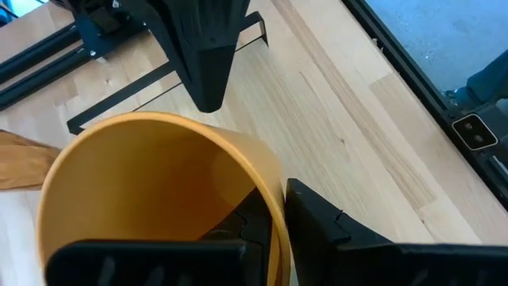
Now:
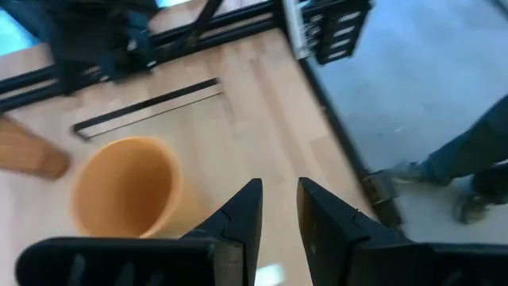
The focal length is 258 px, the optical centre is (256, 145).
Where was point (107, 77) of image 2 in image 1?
[94, 52]
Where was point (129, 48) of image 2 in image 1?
[115, 5]
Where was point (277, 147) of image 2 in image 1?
[328, 100]
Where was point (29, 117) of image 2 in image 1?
[16, 121]
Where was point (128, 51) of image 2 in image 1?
[114, 9]
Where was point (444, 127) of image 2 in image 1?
[480, 44]
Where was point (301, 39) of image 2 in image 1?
out of view
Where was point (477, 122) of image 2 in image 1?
out of view
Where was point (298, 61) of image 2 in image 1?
out of view
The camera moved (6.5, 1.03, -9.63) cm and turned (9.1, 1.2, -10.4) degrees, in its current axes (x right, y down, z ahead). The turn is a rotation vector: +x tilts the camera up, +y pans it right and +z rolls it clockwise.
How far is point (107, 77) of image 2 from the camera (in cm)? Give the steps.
In image 1: (94, 52)
Lens distortion: small
With the camera's turn undone = (94, 52) rotated by (-9.1, -1.2, 10.4) degrees = (110, 68)
Shift in y = 68 − 77 = -9 px, too small to triangulate
Depth ≈ 56.6 cm
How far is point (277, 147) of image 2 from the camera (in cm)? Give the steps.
In image 1: (328, 100)
Lens distortion: small
With the camera's turn undone = (328, 100) rotated by (-9.1, -1.2, 10.4) degrees = (325, 154)
Shift in x = 325 − 277 = 48 px
Pixels from centre = 325 − 256 = 69 px
Depth = (focal length × move right − pixels from centre × move ahead) / shift = (258 × 6.5 − 69 × (-9.63)) / 48 = (1677 − (-664.47)) / 48 = 2341.47 / 48 = 48.8 cm
